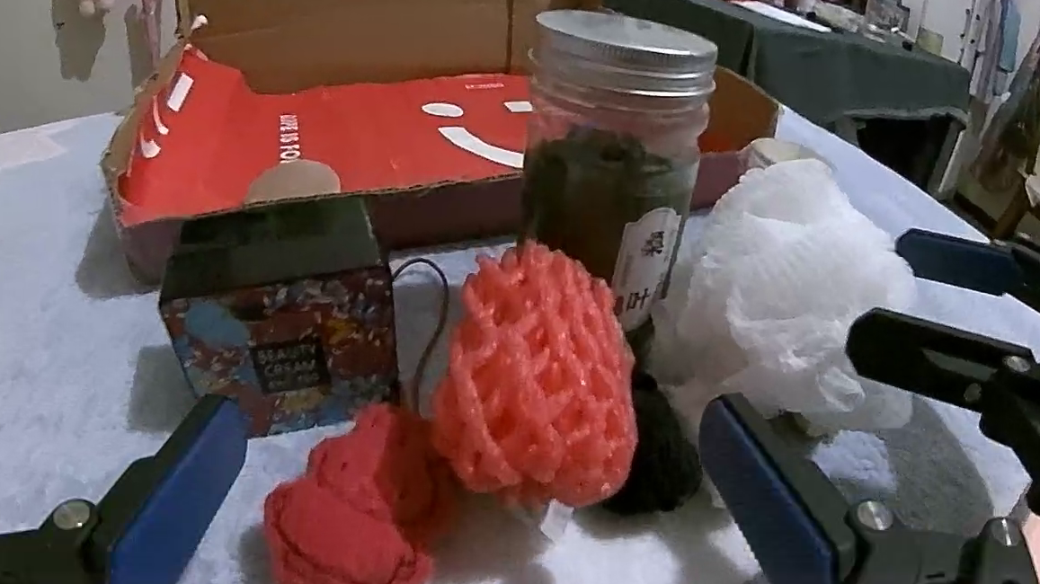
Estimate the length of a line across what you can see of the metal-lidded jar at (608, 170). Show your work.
Real size: about 5.3 cm
Opposite edges: (526, 158), (693, 184)
Size in pixels = sqrt((693 - 526)^2 + (184 - 158)^2) = 169 px
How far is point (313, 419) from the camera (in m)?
0.18
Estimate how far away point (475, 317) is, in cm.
13.5
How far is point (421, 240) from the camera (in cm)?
26.0
